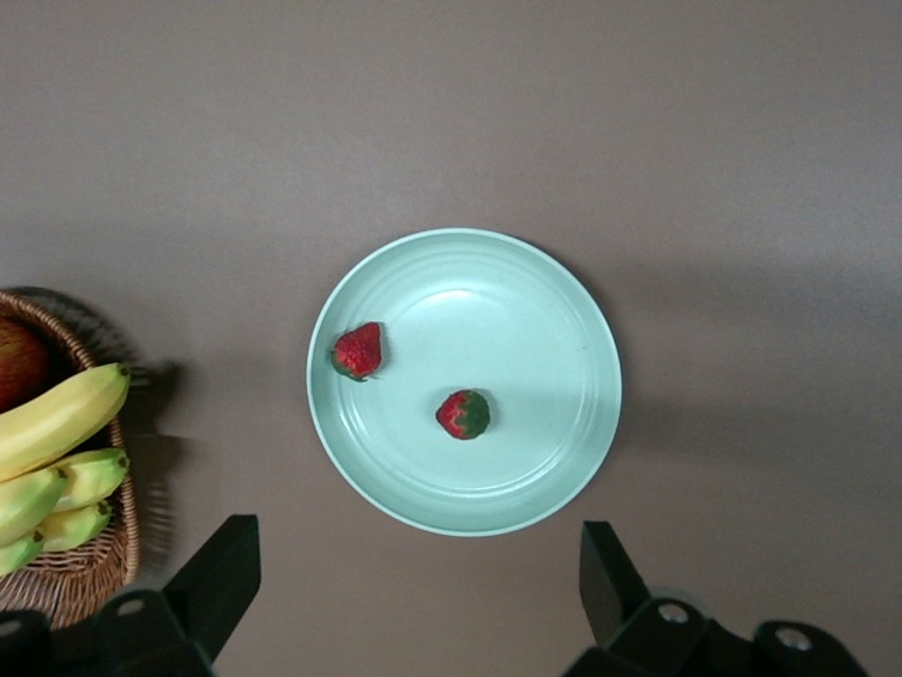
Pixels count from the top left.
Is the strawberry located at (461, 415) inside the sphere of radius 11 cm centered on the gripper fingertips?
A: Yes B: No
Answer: B: No
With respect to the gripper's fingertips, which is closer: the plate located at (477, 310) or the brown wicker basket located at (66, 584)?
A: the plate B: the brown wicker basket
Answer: A: the plate
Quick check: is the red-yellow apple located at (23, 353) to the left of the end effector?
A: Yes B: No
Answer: A: Yes
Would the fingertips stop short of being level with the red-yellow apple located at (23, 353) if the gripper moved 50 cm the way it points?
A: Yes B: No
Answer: B: No
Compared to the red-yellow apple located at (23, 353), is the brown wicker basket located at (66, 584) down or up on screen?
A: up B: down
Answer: B: down
